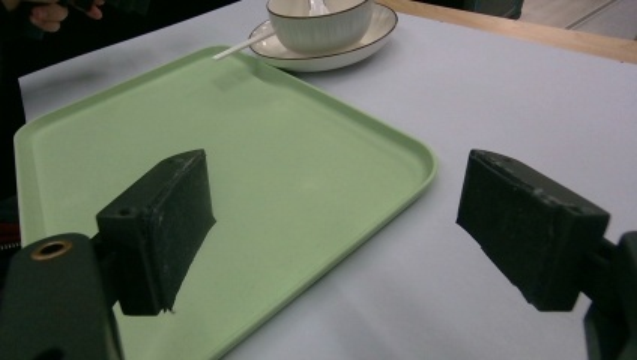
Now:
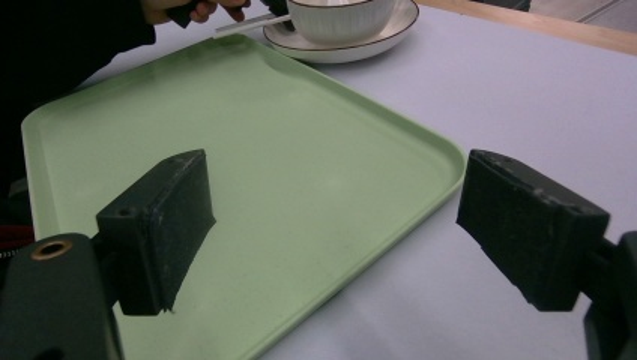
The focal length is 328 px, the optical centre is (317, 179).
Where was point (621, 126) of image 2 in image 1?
[586, 124]
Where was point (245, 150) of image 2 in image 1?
[227, 155]
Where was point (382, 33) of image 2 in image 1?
[362, 41]
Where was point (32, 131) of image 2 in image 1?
[24, 142]
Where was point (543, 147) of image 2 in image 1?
[511, 145]
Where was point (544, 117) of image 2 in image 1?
[514, 117]
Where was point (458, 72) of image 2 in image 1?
[435, 77]
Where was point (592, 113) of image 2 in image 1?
[560, 112]
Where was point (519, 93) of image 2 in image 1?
[491, 95]
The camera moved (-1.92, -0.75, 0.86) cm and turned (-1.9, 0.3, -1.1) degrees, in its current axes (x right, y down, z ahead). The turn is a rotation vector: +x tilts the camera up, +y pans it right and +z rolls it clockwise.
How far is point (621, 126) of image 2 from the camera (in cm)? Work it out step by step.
Match in image 1: (586, 124)
Lens distortion: small
Without the rotation = (586, 124) rotated by (1.9, -0.3, 1.1) degrees = (586, 118)
Shift in x = 586 - 621 = -35 px
Pixels from centre = 586 - 317 = 269 px
Depth = (focal length * move right - pixels from centre * move ahead) / shift = (328 * (-1.92) - 269 * 0.86) / (-35) = (-629.76 - 231.34) / (-35) = -861.1 / (-35) = 24.6 cm
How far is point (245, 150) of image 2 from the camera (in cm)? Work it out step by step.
Match in image 1: (227, 155)
Lens distortion: small
Without the rotation = (227, 155) rotated by (1.9, -0.3, 1.1) degrees = (225, 142)
Shift in x = 225 - 245 = -20 px
Pixels from centre = 225 - 317 = -92 px
Depth = (focal length * move right - pixels from centre * move ahead) / shift = (328 * (-1.92) - (-92) * 0.86) / (-20) = (-629.76 - (-79.12)) / (-20) = -550.64 / (-20) = 27.5 cm
